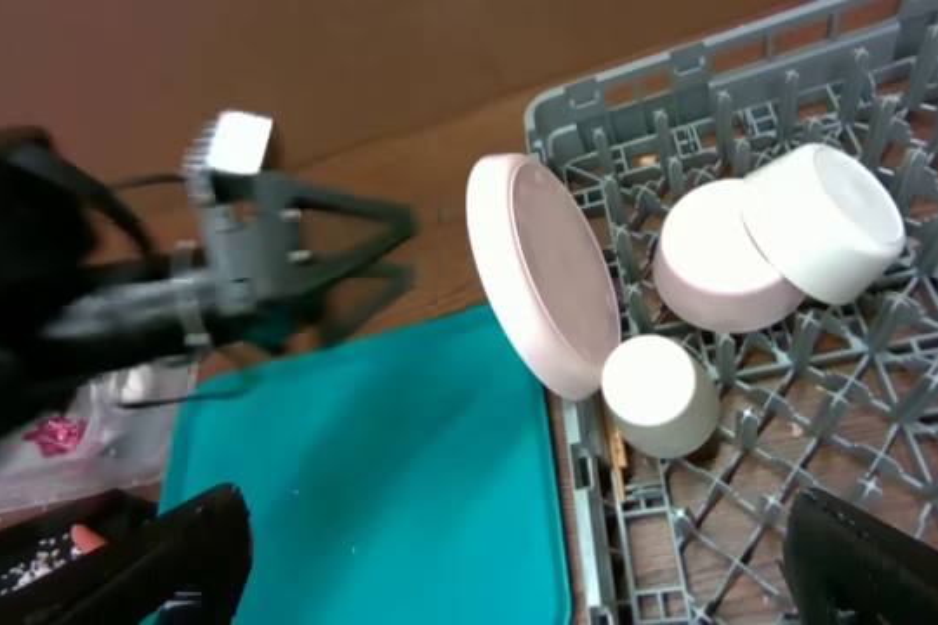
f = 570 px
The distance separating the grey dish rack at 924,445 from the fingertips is 40 cm.
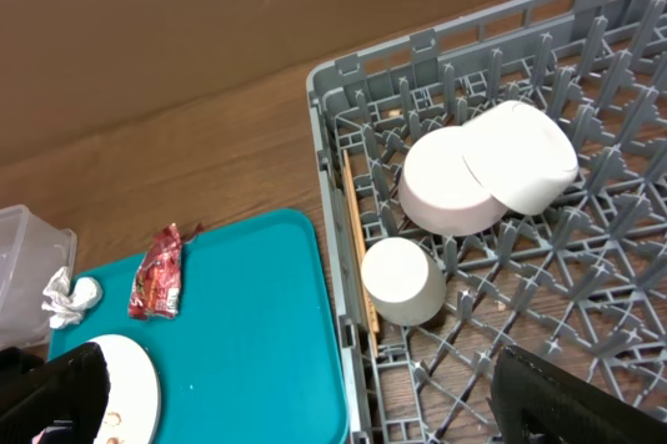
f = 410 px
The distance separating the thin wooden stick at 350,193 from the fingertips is 42 cm.
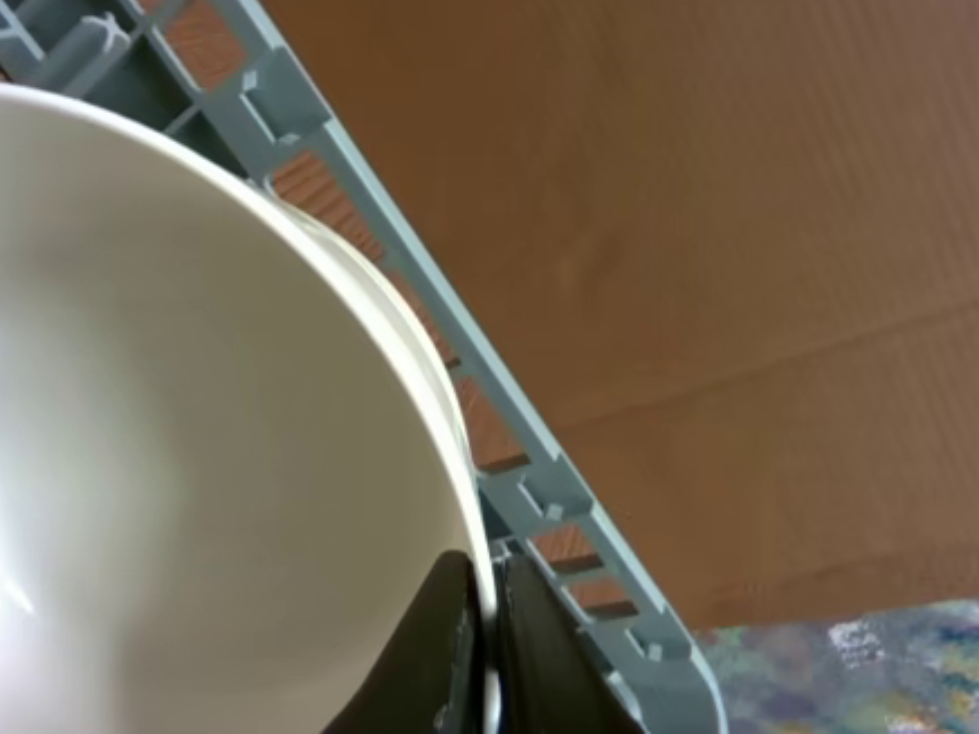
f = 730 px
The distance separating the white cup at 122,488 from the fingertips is 8 cm.
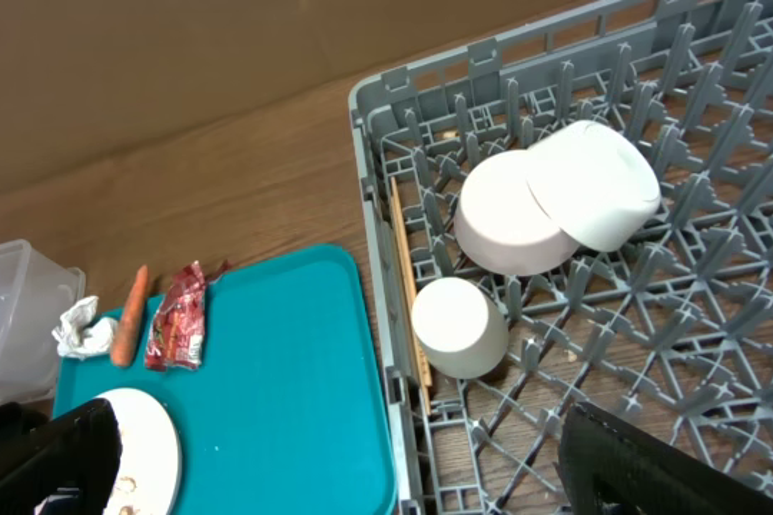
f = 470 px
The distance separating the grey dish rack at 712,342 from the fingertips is 42 cm.
